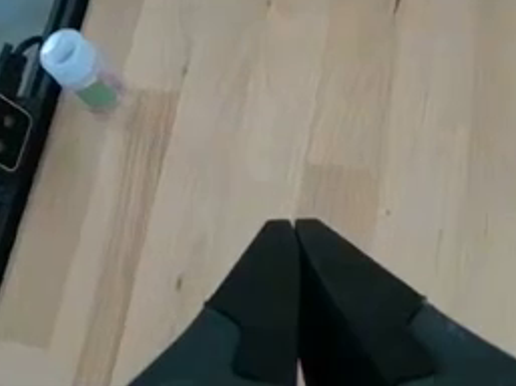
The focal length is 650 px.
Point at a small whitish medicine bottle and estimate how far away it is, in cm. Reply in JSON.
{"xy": [69, 53], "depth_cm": 41.7}
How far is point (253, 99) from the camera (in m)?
0.433
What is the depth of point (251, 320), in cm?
6.9
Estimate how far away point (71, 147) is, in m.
0.461
